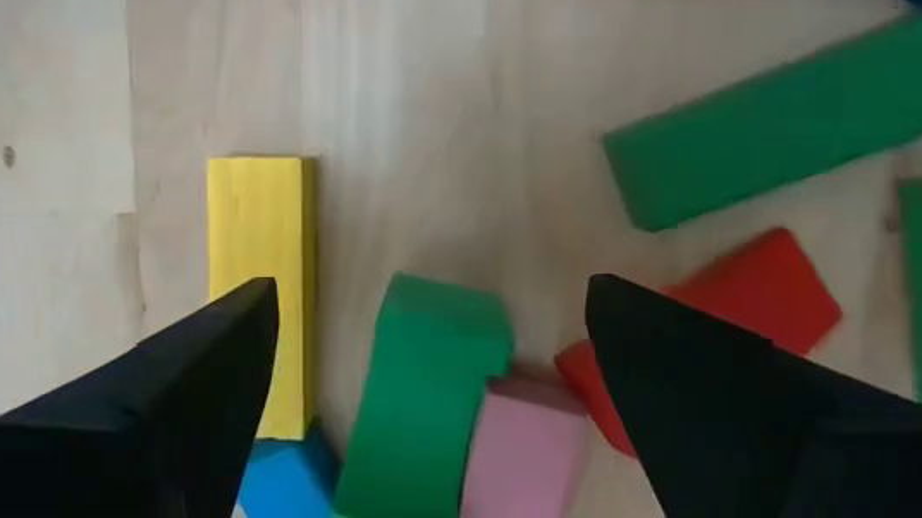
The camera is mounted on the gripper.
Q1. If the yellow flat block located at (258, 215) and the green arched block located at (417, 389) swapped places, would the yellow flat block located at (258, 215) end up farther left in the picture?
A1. No.

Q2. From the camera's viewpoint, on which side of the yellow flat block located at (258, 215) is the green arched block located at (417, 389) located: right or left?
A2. Right.

